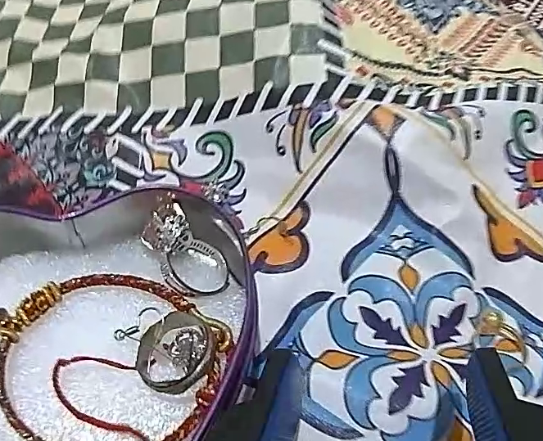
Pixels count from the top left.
Which is the more distant of the spot at 475,265 and the spot at 225,271? The spot at 475,265
I need to know if the spot at 184,340 is closer than 27 centimetres to the camera. Yes
Could you tell me how far apart the spot at 236,173 and the spot at 88,411 really are? Roughly is fine. Say it as you would aloud. Eleven centimetres
If I'm looking through this camera, how far away is the spot at 280,26? Roughly is fine. Say it as you would aloud. Twenty centimetres
How do the spot at 454,109 and the spot at 88,411 compare, which is closer to the camera? The spot at 88,411
How far off is the spot at 236,173 from whoever took this picture? Roughly is fine. Say it as you would aloud. Nineteen centimetres
